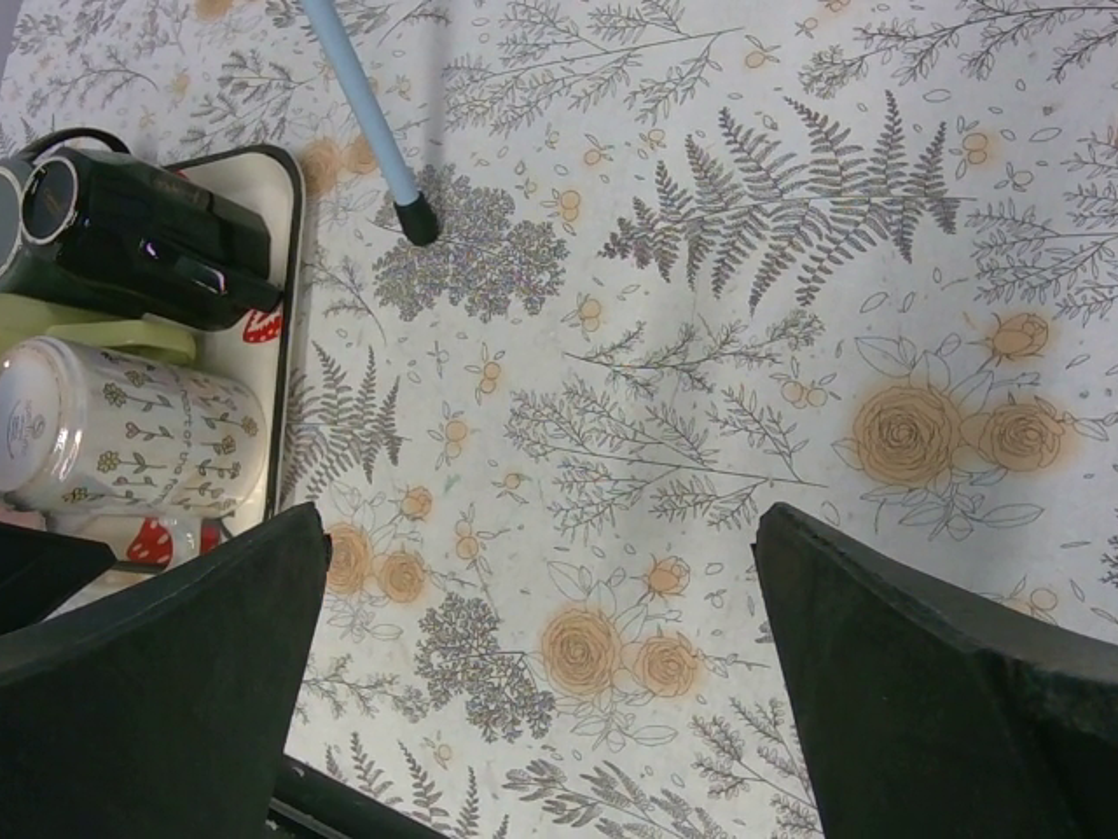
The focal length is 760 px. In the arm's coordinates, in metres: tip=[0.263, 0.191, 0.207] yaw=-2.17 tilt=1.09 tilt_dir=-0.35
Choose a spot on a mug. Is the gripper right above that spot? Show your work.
Mug: pixel (112, 432)
Going straight down, the gripper lands at: (745, 537)
Error right in the image ≈ -0.279 m
Error up in the image ≈ 0.052 m
Image right, in the arm's axes = (cos(yaw), sin(yaw)) = (cos(-2.17), sin(-2.17)) = (-0.564, -0.826)
Image up, in the arm's axes = (-sin(yaw), cos(yaw)) = (0.826, -0.564)
Move = error right × image right + error up × image up = -0.279 × (-0.564, -0.826) + 0.052 × (0.826, -0.564) = (0.200, 0.201) m
New position = tip + move = (0.263, 0.191) + (0.200, 0.201) = (0.463, 0.392) m
Distance to move = √(0.200² + 0.201²) = 0.284 m
Lined up (within 0.02 m)? 0.284 ≥ 0.02, so no
